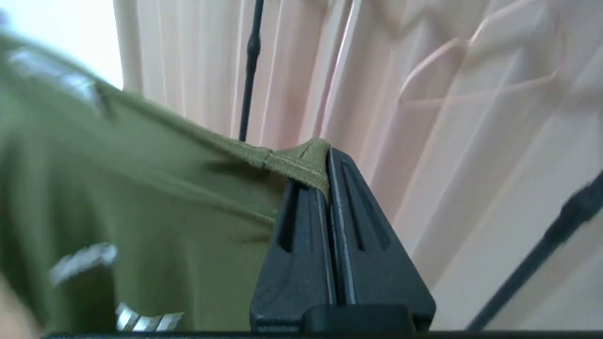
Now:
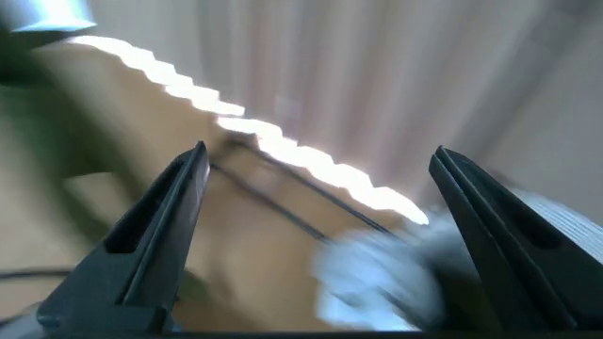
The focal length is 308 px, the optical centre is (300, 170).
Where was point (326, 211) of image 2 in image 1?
out of view
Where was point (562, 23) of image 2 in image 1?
[566, 200]
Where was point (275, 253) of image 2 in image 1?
out of view
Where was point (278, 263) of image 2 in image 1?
out of view
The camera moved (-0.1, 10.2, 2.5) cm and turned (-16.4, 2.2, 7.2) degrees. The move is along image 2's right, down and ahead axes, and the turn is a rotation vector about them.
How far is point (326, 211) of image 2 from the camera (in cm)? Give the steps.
In image 1: out of view, so can't triangulate
Depth by eye ≈ 103.5 cm
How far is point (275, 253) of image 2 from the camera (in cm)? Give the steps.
In image 1: out of view, so can't triangulate
Depth by eye ≈ 92.8 cm
